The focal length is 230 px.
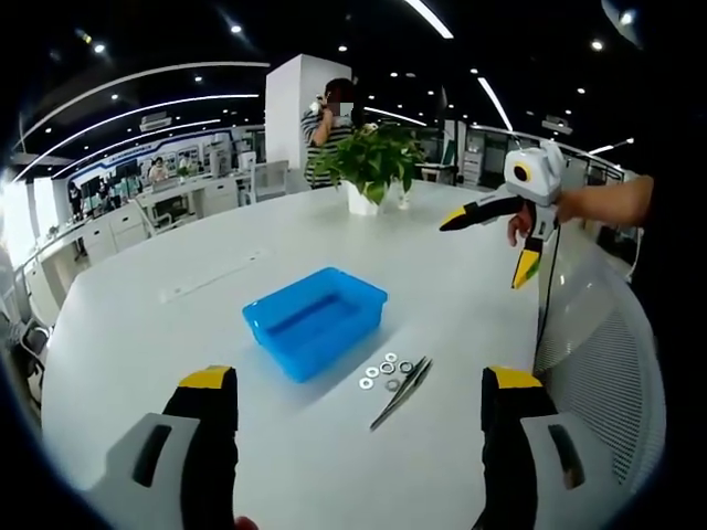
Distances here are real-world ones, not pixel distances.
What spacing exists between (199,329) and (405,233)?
0.575 meters

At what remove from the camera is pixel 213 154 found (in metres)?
2.511

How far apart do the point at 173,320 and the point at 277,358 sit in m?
0.247

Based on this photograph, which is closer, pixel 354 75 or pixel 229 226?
pixel 229 226

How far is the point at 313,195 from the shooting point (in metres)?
1.160

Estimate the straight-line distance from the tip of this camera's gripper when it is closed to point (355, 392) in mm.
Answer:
145

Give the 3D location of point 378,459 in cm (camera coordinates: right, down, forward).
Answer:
(1.9, 18.2, 16.1)

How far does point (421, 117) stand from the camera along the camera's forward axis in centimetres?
470.3

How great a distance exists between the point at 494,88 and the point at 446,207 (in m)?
4.338

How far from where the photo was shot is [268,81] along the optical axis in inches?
107.45

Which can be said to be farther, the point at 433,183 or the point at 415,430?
the point at 433,183

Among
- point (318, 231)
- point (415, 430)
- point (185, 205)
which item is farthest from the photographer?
point (185, 205)

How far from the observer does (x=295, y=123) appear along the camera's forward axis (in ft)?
8.980

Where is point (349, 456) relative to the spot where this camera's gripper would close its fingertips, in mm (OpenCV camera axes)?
(-12, 121, 49)

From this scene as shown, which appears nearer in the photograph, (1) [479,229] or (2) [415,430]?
(2) [415,430]

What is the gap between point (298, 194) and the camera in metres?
1.198

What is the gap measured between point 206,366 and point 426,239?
600mm

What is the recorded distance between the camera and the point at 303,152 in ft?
9.560

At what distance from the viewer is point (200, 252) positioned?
0.551 m

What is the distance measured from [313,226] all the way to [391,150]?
0.351 meters

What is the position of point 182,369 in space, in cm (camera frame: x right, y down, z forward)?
(-23.9, 14.2, 22.8)

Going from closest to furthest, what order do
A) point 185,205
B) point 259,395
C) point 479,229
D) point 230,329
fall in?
point 259,395 < point 230,329 < point 479,229 < point 185,205

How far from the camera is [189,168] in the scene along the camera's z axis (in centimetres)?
367.6

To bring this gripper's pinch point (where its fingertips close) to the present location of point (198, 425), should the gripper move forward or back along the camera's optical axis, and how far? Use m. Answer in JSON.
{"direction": "back", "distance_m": 0.064}

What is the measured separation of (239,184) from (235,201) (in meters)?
0.225

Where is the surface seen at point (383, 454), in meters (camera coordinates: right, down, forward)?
(0.024, 0.179, 0.167)

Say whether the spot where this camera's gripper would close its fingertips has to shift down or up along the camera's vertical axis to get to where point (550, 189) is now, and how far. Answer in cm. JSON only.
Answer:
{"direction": "up", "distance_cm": 15.2}
